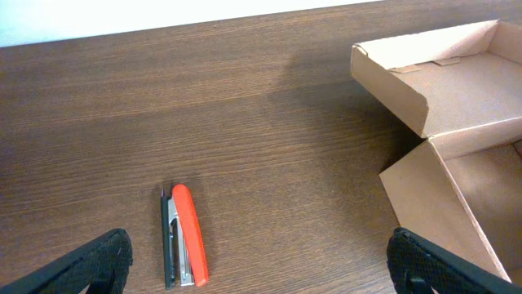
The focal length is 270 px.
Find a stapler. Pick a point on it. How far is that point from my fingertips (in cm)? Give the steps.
Where the fingertips would meet: at (258, 241), depth: about 9.5 cm
Stapler: at (180, 224), depth: about 27.5 cm
Ahead = object depth - fingertip depth = 27.5 - 9.5 = 18.0 cm
Right of the fingertips: about -8.3 cm
Down from the fingertips: about 4.6 cm
Straight-line distance = sqrt(ahead^2 + right^2 + down^2) = sqrt(18.0^2 + (-8.3)^2 + 4.6^2) = 20.3 cm
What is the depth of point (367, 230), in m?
0.30
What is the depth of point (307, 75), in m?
0.38
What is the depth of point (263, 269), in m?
0.28
